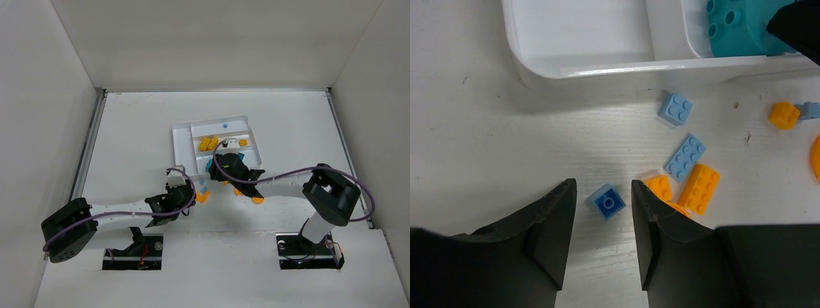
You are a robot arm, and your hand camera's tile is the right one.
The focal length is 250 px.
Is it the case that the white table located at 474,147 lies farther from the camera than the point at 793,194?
no
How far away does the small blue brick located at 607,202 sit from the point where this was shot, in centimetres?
15.2 cm
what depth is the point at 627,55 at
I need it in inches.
6.3 in
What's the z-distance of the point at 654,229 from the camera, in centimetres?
7.8 cm
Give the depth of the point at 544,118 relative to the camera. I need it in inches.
5.8 in
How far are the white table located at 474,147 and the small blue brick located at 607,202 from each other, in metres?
0.081 m
